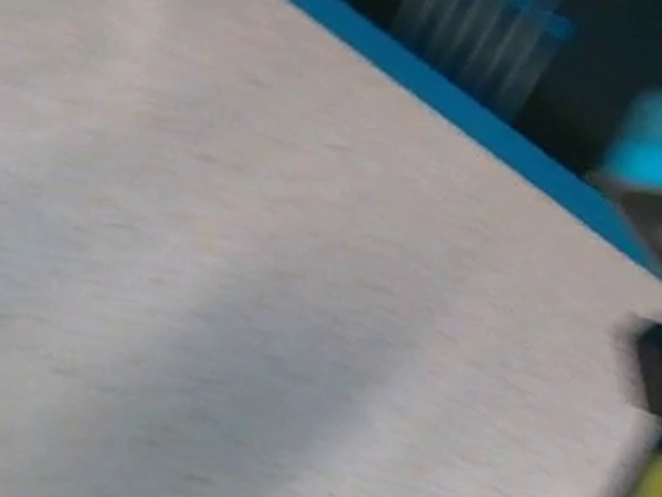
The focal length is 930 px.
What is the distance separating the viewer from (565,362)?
59.6cm

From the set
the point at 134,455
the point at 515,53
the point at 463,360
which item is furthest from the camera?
the point at 515,53

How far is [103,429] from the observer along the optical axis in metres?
0.449

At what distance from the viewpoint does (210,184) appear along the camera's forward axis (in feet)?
1.953

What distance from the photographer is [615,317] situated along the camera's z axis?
649 millimetres

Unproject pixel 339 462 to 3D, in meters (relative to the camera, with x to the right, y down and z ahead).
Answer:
(0.005, 0.112, 0.481)

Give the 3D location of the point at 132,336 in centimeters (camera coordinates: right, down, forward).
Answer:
(-10.2, 4.6, 49.3)

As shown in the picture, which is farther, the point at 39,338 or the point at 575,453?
the point at 575,453

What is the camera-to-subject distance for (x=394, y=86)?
0.752 m

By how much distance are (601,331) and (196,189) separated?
290 mm

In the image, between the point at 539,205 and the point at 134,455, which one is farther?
the point at 539,205

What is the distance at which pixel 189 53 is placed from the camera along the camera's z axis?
68.4cm

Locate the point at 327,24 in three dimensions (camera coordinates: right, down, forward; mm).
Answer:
(-1, -187, 793)

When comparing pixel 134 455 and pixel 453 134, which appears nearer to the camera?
pixel 134 455

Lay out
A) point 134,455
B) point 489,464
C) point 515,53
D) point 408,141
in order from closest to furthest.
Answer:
point 134,455 → point 489,464 → point 408,141 → point 515,53

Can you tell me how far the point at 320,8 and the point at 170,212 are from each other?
315 millimetres

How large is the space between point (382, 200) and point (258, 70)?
0.144 meters

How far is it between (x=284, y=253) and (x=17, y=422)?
0.642 ft

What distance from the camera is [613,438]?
56.2 cm

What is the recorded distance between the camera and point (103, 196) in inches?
21.90

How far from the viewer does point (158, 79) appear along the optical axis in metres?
0.650

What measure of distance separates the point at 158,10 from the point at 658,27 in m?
0.374

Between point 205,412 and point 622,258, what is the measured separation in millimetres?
376
